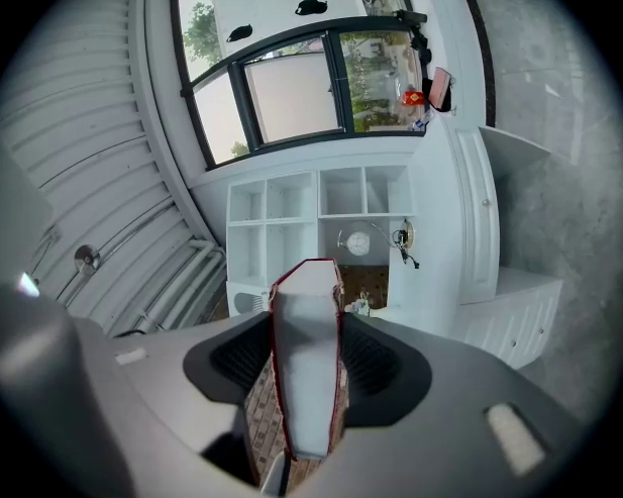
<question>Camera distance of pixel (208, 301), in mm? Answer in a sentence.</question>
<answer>In this image, the depth of pixel (208, 301) is roughly 1482 mm.</answer>
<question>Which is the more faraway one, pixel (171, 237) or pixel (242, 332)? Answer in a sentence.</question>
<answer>Between pixel (171, 237) and pixel (242, 332), the one lying at greater depth is pixel (171, 237).</answer>
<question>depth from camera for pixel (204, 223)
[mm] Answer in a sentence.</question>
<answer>Pixel (204, 223) sits 1594 mm from the camera.</answer>
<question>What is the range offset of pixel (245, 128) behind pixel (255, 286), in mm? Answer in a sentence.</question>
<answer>Compared with pixel (255, 286), pixel (245, 128) is farther from the lens by 157 mm.</answer>
